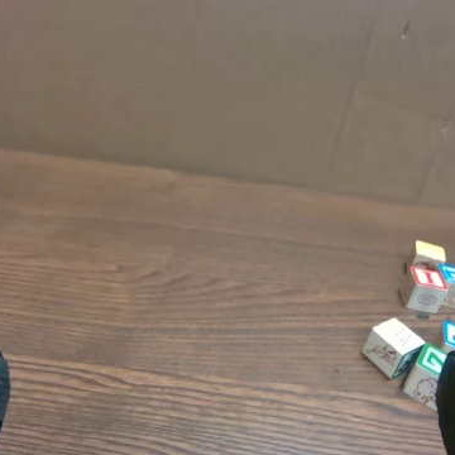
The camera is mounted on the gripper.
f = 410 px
In 3D, how far are the fingertips from the whitish block at (393, 346)?
Answer: 0.259 meters
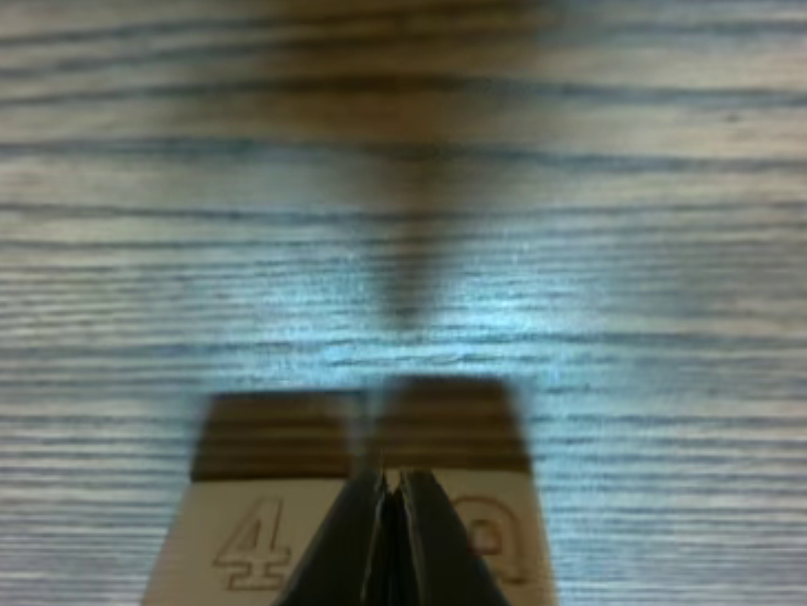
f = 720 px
In 3D, how far are the fingertips from the round letter at (496, 538)?
Answer: 0.027 meters
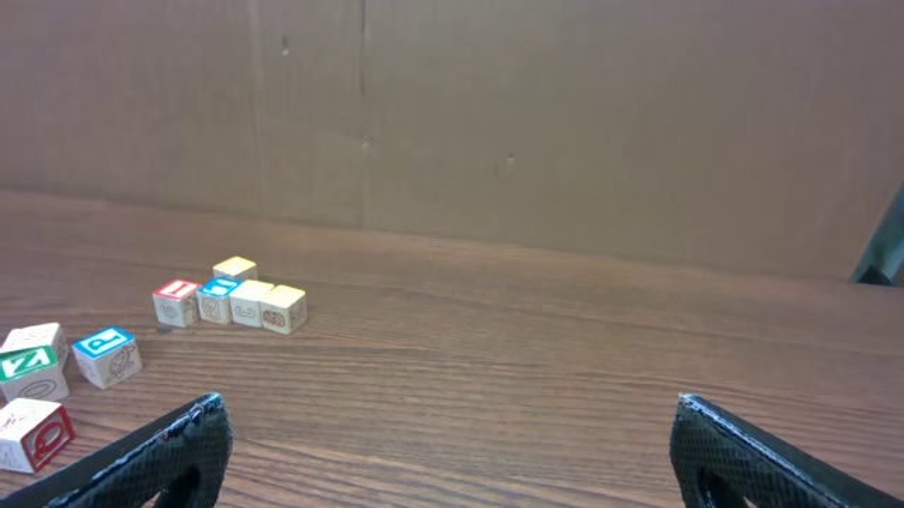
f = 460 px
In 3D, how far are the fingertips from the green block at (30, 370)?
Answer: 0.360 meters
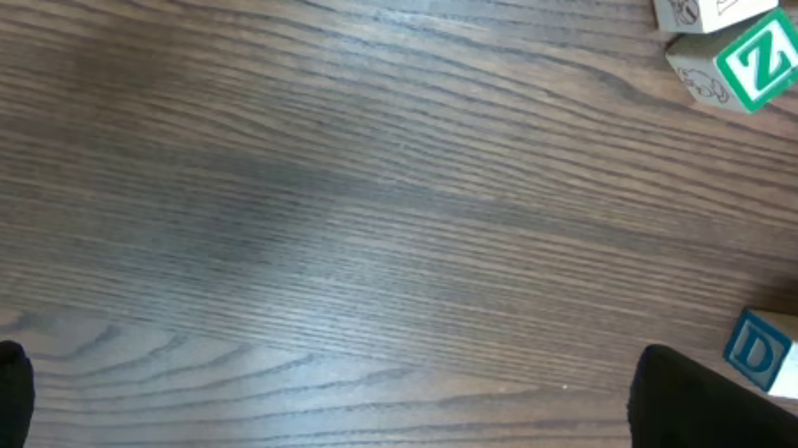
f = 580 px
In 3D, how far are the fingertips from the blue-letter cube at (763, 350)?
Answer: 0.277 meters
